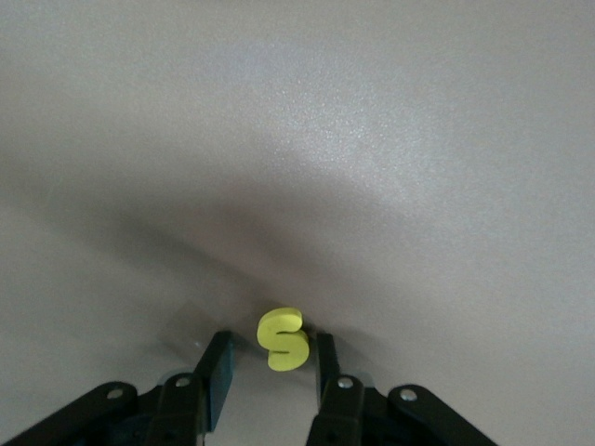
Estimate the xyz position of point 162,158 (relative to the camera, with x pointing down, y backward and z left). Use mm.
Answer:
(-27, -146, 56)

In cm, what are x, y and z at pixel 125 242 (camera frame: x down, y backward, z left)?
(0.8, -15.0, 7.3)

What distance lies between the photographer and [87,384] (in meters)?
0.16

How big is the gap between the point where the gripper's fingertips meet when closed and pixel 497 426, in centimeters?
10.8

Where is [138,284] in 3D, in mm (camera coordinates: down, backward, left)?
(26, -153, 69)

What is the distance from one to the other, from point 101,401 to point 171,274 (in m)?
0.06

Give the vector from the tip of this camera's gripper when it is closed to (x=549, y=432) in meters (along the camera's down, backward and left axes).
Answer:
(0.037, -0.002, -0.127)

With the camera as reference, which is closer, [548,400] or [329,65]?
[329,65]

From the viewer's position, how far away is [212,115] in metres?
0.14

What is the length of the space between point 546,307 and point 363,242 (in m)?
0.09

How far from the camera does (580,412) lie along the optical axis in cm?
16.5

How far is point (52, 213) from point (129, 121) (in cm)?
5.1

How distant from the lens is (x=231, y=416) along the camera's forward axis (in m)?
0.16

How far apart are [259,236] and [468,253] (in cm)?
8.9

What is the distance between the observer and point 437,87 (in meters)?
0.14

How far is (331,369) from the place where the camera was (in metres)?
0.13

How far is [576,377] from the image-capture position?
0.533 ft

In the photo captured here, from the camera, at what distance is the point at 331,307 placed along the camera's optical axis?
0.16 meters

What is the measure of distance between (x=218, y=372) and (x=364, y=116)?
0.11 m

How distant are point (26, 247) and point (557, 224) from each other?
225 mm

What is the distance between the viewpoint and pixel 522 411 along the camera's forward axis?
0.16 metres

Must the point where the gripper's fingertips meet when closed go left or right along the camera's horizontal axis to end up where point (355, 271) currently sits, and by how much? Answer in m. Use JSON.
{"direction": "right", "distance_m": 0.035}

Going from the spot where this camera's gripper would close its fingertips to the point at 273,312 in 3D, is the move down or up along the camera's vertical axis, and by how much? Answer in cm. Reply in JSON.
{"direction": "up", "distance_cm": 2.2}

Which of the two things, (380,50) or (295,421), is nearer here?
(380,50)
